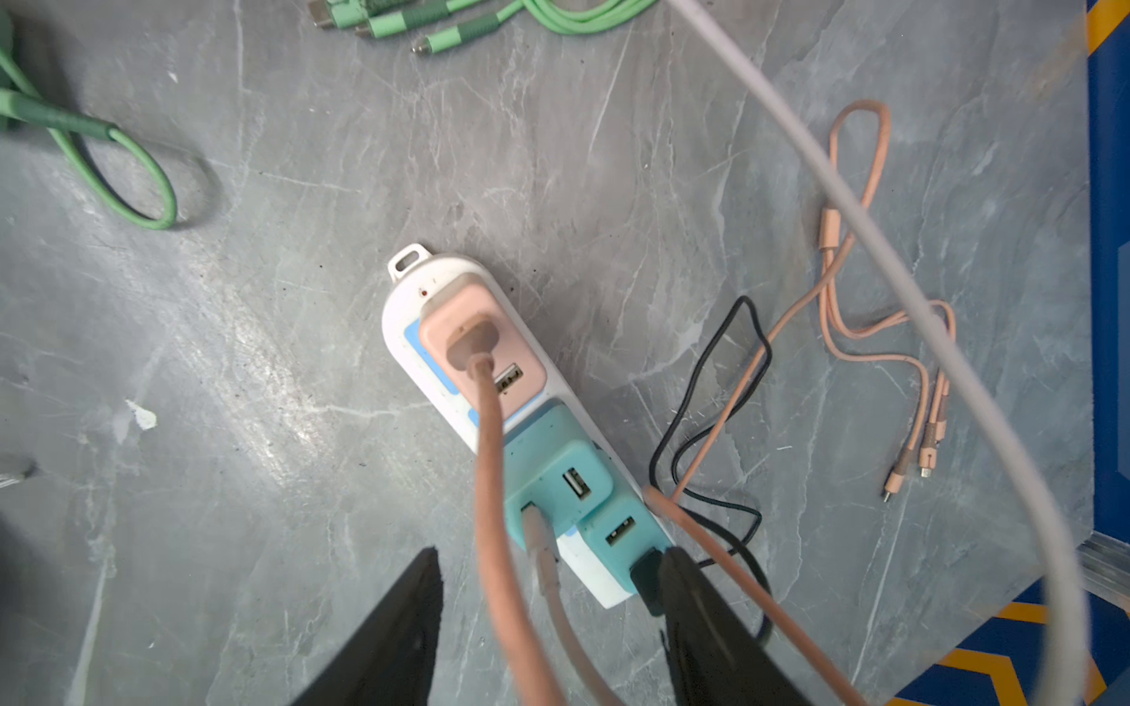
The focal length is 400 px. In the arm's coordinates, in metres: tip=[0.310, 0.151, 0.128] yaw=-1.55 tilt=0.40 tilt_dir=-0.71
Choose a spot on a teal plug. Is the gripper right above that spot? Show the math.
Teal plug: at (559, 474)
Going straight down, the gripper lands at: (521, 481)
Gap right in the image ≈ 0.013 m
Gap up in the image ≈ 0.002 m
Image right, in the arm's axes = (cos(yaw), sin(yaw)) = (cos(-1.55), sin(-1.55)) = (0.021, -1.000)
Image up, in the arm's axes = (-sin(yaw), cos(yaw)) = (1.000, 0.021)
Move = gap right × image right + gap up × image up = 0.013 × (0.021, -1.000) + 0.002 × (1.000, 0.021) = (0.002, -0.013) m
New position = tip + move = (0.310, 0.151) + (0.002, -0.013) = (0.312, 0.138) m
Distance to move = √(0.002² + (-0.013)²) = 0.013 m
Lined up (within 0.02 m)? 0.013 < 0.02, so yes
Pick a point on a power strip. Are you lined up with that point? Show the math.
Power strip: at (421, 273)
Going straight down, the gripper lands at: (521, 481)
Gap right in the image ≈ -0.032 m
Gap up in the image ≈ 0.065 m
Image right, in the arm's axes = (cos(yaw), sin(yaw)) = (cos(-1.55), sin(-1.55)) = (0.021, -1.000)
Image up, in the arm's axes = (-sin(yaw), cos(yaw)) = (1.000, 0.021)
Move = gap right × image right + gap up × image up = -0.032 × (0.021, -1.000) + 0.065 × (1.000, 0.021) = (0.064, 0.033) m
New position = tip + move = (0.310, 0.151) + (0.064, 0.033) = (0.374, 0.184) m
Distance to move = √(0.064² + 0.033²) = 0.072 m
Lined up (within 0.02 m)? 0.072 ≥ 0.02, so no
